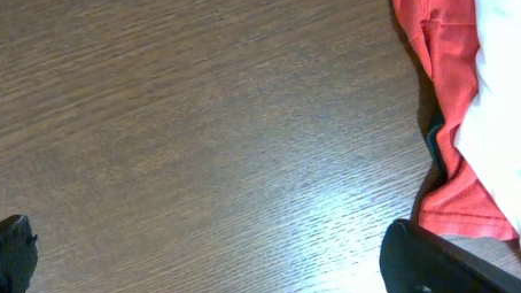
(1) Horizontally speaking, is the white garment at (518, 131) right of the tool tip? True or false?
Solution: true
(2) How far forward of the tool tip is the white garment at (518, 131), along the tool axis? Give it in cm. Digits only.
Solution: 13.2
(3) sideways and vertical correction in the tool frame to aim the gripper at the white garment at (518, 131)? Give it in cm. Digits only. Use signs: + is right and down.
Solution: 19.4, 4.3
